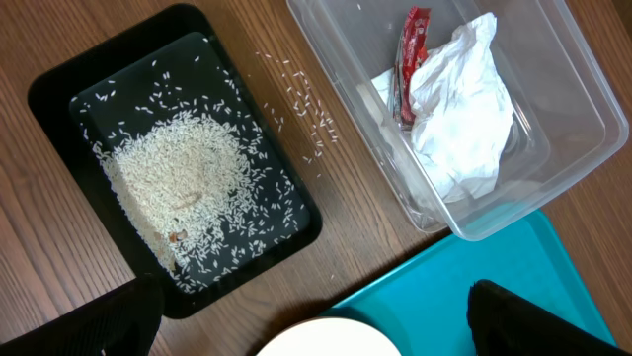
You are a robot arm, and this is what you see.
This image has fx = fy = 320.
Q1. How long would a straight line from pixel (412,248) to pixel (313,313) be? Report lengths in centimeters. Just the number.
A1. 13.6

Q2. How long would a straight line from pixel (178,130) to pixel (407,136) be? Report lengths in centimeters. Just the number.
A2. 24.6

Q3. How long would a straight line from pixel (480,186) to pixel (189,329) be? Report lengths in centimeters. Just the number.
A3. 35.1

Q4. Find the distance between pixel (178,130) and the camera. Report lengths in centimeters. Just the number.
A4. 34.6

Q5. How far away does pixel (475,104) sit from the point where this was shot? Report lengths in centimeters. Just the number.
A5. 32.6

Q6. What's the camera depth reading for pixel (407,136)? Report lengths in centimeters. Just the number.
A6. 34.1

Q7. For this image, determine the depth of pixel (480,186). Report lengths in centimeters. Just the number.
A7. 33.6

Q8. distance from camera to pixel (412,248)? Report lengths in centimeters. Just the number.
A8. 37.2

